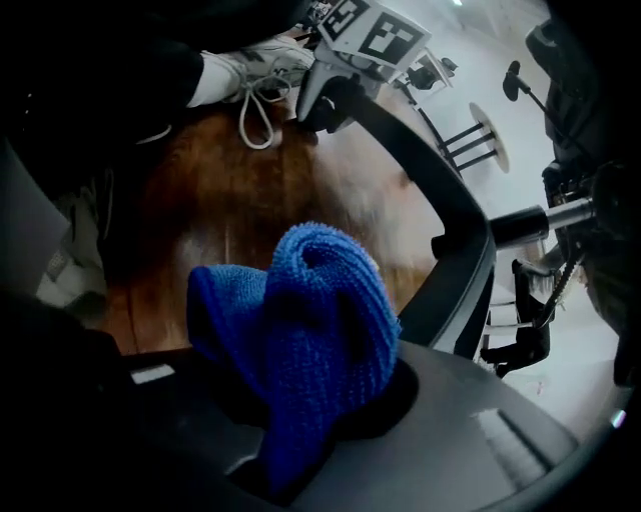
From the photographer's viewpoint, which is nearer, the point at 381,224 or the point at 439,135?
the point at 381,224

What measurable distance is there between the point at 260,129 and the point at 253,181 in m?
0.100

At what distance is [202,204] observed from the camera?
0.427 ft

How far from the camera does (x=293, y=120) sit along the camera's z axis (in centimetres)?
21.8

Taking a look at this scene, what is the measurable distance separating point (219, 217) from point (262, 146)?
0.117 m

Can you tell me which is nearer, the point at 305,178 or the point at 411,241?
the point at 305,178

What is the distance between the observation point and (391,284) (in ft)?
0.831

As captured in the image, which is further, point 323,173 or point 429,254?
point 429,254

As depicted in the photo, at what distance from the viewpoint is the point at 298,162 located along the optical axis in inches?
8.02

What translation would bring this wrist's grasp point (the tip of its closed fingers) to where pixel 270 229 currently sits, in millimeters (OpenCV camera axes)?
(-47, -78, 58)

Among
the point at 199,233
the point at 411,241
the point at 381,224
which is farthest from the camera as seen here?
the point at 411,241

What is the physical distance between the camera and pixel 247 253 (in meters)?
0.147

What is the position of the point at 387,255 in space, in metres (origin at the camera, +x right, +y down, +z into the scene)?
(0.125, 0.007, 0.262)

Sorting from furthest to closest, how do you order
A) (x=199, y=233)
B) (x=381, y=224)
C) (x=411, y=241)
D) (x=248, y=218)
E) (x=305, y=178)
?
(x=411, y=241)
(x=381, y=224)
(x=305, y=178)
(x=248, y=218)
(x=199, y=233)

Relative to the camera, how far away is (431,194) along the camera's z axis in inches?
6.63

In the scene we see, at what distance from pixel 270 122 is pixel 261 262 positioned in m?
0.224

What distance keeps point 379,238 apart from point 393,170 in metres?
0.247

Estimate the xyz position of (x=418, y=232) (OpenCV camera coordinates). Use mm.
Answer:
(263, -51, 357)

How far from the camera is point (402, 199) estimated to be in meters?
0.348

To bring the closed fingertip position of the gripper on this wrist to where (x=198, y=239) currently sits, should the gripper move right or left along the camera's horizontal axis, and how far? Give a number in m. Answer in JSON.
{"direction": "left", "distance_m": 0.110}

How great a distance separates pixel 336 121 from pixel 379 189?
16.3cm

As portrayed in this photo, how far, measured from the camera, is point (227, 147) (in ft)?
0.499

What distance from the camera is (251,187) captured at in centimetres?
16.1

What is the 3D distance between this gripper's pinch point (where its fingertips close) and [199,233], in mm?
132

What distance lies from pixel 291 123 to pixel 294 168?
0.107 meters

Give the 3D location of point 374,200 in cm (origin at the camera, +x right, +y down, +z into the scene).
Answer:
(10.8, -10.1, 27.8)
